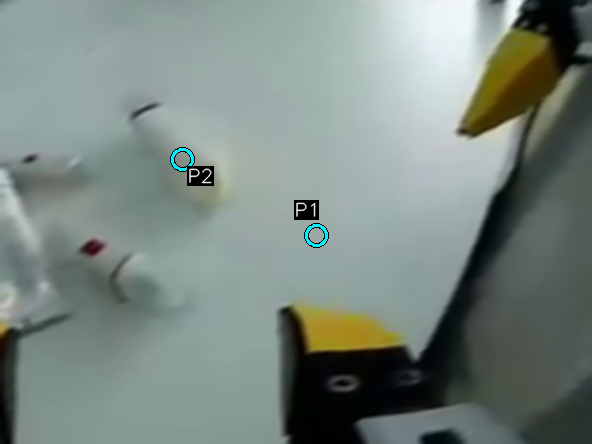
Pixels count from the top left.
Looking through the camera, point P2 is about 37.8 centimeters away.
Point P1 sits 35.8 centimeters from the camera.
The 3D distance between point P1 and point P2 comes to 12.6 centimeters.
